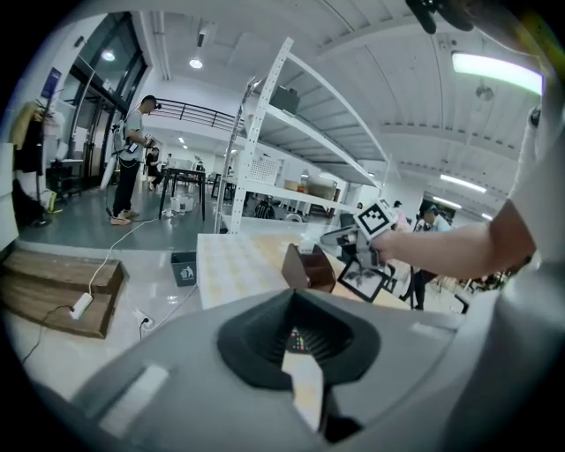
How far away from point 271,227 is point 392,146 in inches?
145.84

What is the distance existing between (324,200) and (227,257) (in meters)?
0.824

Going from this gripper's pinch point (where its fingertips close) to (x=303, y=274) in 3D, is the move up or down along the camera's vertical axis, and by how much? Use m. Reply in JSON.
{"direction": "down", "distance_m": 0.081}

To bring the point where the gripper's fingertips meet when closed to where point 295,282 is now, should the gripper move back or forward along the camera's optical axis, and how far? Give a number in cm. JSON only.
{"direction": "forward", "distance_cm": 25.7}

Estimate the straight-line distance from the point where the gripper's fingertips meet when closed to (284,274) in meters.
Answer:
0.337

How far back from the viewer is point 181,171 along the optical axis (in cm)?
151.5

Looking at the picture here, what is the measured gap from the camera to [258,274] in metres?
0.412

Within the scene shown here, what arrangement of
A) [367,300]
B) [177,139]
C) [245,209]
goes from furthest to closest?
[177,139] > [245,209] > [367,300]

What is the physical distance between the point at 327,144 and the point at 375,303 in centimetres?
96.5

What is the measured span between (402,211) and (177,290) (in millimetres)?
1665

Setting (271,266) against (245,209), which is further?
(245,209)

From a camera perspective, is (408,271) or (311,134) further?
(408,271)

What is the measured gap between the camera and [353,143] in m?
1.480

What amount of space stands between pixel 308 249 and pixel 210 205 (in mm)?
2995

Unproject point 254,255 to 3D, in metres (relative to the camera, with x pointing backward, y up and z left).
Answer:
(-0.516, -0.127, 0.138)

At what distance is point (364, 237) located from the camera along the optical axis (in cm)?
27.4

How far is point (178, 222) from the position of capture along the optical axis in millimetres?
1564

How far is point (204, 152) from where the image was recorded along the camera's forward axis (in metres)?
4.409

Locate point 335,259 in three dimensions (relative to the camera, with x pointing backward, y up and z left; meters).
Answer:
(-0.676, -0.187, -0.244)

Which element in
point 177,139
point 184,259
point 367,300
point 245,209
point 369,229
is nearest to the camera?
point 369,229

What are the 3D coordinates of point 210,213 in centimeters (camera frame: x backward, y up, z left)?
(-225.8, 20.2, 145.5)

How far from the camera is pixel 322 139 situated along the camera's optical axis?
802 millimetres

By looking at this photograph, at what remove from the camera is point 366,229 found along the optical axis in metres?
0.265

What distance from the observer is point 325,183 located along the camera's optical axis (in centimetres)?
150.8

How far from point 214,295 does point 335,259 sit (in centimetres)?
58.3

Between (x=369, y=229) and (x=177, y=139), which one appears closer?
(x=369, y=229)

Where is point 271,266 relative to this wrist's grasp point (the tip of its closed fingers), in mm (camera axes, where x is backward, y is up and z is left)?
(-368, -103, 73)
